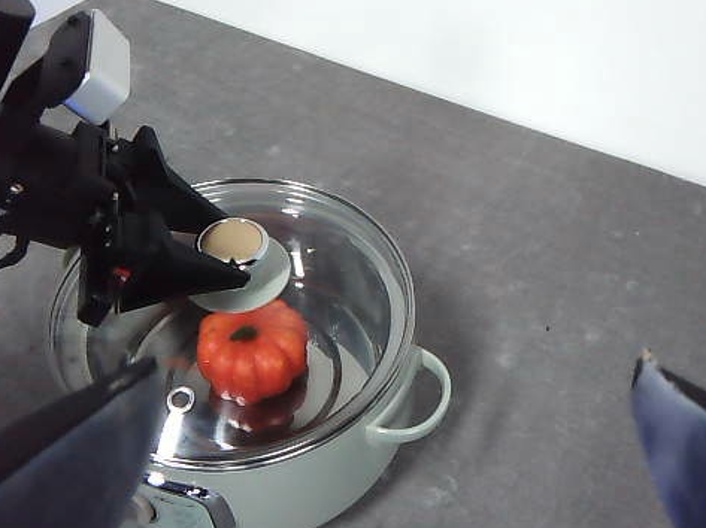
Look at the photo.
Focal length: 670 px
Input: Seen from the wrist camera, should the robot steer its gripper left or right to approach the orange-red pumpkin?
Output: left
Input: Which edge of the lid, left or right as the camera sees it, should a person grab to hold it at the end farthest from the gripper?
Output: left
